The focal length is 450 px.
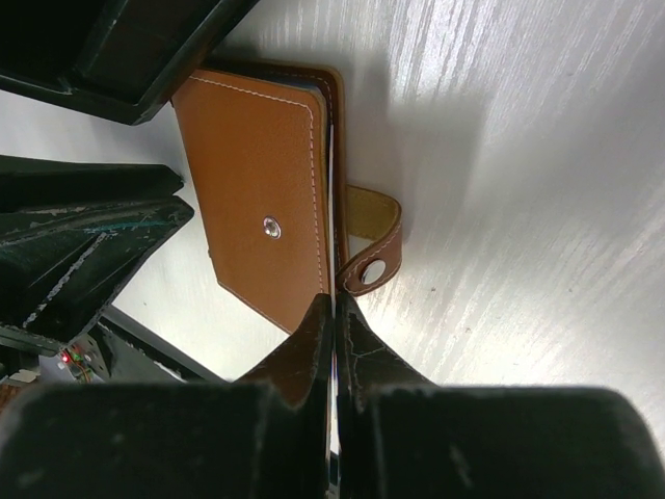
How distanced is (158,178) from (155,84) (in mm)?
75

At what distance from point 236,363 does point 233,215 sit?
0.14 metres

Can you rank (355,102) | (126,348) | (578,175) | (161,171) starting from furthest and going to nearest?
(126,348)
(161,171)
(355,102)
(578,175)

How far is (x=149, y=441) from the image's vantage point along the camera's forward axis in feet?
0.10

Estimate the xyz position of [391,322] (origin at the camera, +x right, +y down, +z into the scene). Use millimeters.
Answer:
(25, 31, 193)

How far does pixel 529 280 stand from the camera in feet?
0.48

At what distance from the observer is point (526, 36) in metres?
0.11

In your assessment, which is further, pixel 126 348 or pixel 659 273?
pixel 126 348

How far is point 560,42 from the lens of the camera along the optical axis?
10.7 centimetres

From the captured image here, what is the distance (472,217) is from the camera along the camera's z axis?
0.476ft

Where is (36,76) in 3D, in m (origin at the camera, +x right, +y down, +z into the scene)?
(-0.088, -0.051, 0.133)

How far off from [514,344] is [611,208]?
0.06 m

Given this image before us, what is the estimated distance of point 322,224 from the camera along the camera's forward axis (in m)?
0.14

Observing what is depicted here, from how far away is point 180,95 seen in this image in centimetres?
17.0

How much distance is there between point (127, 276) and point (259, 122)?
10.0 cm

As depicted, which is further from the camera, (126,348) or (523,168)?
(126,348)

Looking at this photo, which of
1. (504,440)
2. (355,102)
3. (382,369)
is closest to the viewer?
(504,440)

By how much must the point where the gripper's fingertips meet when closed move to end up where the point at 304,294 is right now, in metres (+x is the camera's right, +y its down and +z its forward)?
(-0.011, 0.000, 0.023)

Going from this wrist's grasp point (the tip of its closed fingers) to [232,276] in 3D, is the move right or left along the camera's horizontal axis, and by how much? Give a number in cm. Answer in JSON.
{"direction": "left", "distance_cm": 4.7}

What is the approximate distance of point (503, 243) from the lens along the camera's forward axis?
0.14 meters

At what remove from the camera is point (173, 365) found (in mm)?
361

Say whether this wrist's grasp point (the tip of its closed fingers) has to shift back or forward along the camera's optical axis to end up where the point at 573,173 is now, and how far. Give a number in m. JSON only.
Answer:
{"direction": "back", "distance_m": 0.028}

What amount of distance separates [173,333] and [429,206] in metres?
0.24

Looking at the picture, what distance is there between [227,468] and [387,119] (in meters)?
0.13

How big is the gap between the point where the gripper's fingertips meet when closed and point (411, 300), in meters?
0.04

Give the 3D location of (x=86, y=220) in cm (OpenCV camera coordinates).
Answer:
(-9.4, -1.1, 17.3)

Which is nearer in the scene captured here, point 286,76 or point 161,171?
point 286,76
